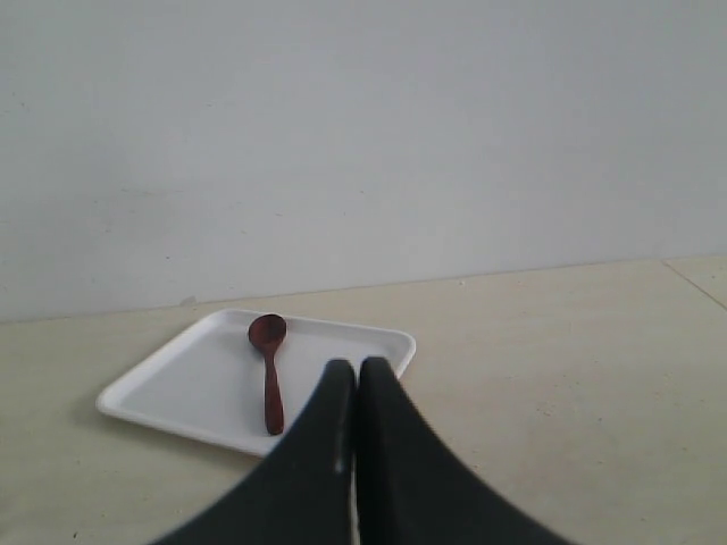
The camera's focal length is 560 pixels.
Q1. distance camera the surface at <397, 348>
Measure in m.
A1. 0.565 meters.

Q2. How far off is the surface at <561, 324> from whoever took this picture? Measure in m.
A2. 0.582 meters.

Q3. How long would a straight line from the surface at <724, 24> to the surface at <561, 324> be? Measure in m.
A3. 0.359 meters.

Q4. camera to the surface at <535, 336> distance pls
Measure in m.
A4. 0.566 meters.

